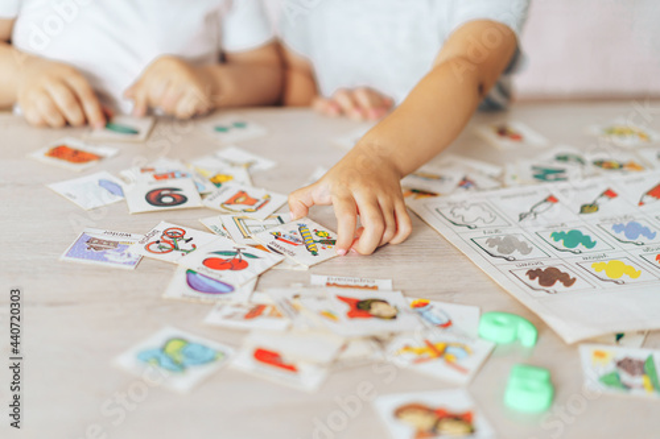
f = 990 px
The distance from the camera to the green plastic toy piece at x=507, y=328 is 0.447m.
